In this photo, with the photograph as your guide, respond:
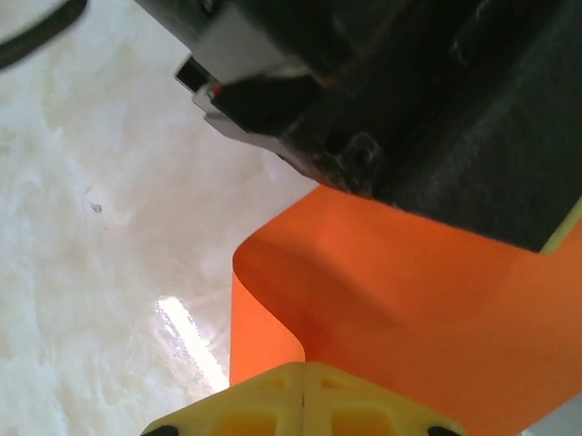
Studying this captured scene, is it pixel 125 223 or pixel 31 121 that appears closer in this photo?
pixel 125 223

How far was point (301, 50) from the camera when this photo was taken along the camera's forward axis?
4.9 centimetres

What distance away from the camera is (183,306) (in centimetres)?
14.9

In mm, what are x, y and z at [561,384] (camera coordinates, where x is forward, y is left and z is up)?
(107, -75, -47)

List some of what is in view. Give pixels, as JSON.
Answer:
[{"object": "black housing", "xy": [435, 106]}]

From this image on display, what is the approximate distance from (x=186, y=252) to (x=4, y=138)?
0.115 m

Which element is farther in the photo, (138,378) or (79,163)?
(79,163)

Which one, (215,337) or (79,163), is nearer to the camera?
(215,337)

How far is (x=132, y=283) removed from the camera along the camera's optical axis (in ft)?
0.516

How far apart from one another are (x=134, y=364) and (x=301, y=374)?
0.313ft

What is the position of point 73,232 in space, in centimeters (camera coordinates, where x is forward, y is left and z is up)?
(17.0, 9.2, -0.6)

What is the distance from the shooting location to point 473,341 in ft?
0.378

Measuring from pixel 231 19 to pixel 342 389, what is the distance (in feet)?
0.213

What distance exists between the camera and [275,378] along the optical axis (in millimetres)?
81

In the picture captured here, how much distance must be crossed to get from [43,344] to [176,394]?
66 millimetres

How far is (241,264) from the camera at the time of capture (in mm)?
144

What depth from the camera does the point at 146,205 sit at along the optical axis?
16.1cm

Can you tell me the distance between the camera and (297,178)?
0.144 metres
